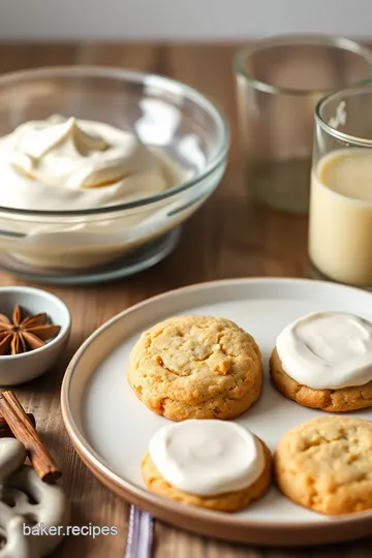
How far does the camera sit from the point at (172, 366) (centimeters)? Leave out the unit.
69.9
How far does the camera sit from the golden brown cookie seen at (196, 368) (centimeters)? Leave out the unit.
69.5
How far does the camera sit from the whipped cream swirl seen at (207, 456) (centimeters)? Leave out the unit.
63.5
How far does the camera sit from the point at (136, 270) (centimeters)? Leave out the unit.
84.6
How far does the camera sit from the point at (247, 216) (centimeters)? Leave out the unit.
92.2
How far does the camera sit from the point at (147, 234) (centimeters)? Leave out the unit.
81.7
